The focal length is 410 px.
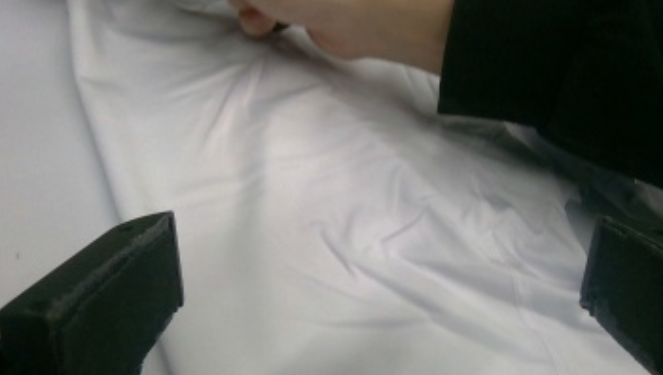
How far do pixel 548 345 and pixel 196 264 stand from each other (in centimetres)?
14.8

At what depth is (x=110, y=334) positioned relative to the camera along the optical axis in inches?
2.45

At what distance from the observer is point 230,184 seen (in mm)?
188

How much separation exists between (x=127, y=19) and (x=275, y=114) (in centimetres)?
11.5

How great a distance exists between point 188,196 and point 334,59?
0.465 ft

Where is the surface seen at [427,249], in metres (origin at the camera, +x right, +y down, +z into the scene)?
(0.044, 0.028, 0.186)

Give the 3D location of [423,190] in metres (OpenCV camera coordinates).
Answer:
(0.047, 0.002, 0.209)

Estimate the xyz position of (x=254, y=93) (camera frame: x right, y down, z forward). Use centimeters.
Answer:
(-4.2, -5.2, 23.2)

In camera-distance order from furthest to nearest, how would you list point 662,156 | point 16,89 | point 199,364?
1. point 16,89
2. point 662,156
3. point 199,364

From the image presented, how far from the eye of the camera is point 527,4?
0.18 metres

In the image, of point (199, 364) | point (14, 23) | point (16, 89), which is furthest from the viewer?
point (14, 23)

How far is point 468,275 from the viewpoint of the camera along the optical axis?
0.592 feet

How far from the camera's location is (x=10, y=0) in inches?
9.52

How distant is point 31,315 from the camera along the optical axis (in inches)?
2.02

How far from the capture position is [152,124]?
20.2 centimetres

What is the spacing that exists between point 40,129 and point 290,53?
14.2 centimetres

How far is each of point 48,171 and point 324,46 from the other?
0.15 m

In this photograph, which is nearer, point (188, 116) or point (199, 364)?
point (199, 364)

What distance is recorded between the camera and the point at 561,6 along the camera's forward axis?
0.596 ft

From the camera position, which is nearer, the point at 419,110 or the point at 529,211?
the point at 529,211

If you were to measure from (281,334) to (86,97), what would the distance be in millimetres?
151

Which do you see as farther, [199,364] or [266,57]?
[266,57]

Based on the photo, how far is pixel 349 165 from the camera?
0.690 ft
